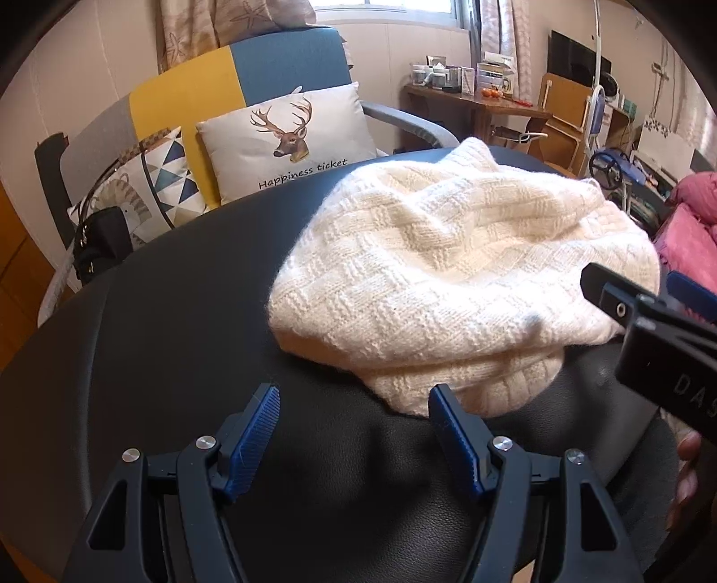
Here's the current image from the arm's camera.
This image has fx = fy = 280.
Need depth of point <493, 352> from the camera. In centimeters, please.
13.9

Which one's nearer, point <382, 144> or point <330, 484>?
point <330, 484>

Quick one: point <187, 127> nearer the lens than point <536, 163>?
no

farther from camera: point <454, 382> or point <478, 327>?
point <454, 382>

